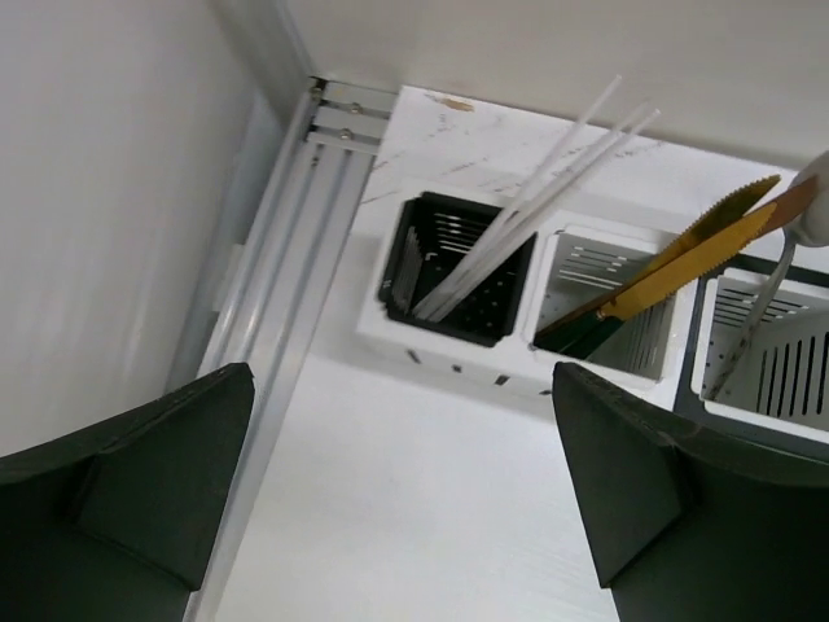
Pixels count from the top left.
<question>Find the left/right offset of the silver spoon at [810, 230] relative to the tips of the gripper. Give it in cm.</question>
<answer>right by 19.5</answer>
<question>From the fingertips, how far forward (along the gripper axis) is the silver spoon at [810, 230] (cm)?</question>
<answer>10.3</answer>
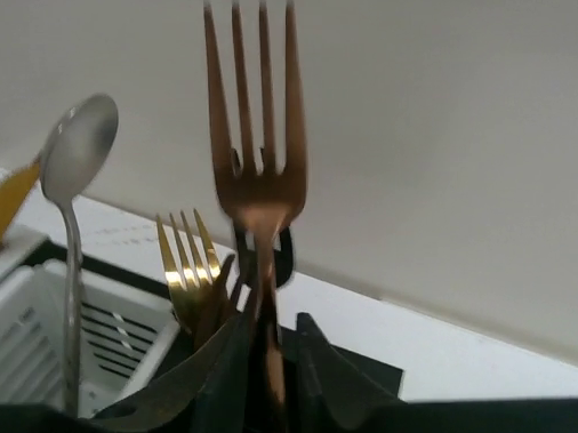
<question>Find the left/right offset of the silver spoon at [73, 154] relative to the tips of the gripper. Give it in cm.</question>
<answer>left by 8.4</answer>
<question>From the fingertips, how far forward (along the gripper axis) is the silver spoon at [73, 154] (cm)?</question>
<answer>7.6</answer>
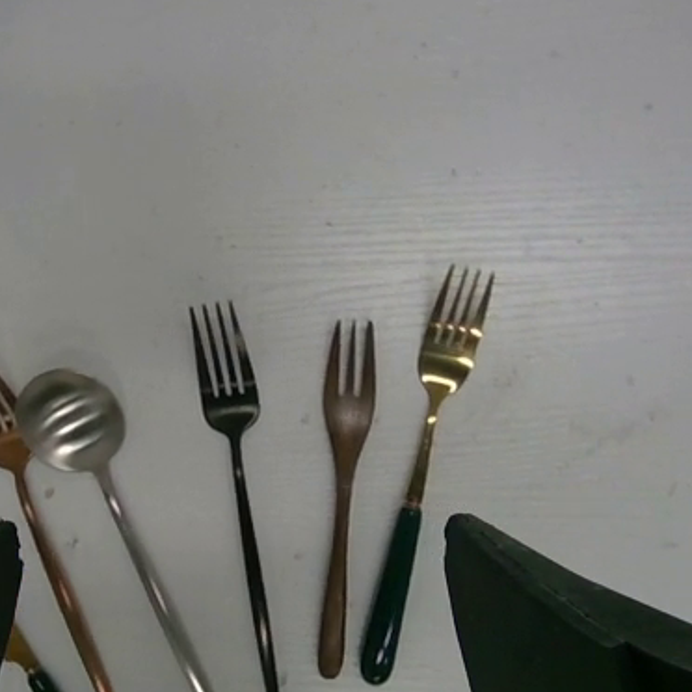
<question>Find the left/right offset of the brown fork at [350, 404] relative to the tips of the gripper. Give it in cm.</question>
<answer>right by 4.8</answer>
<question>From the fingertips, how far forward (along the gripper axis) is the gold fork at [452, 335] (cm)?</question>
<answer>16.4</answer>
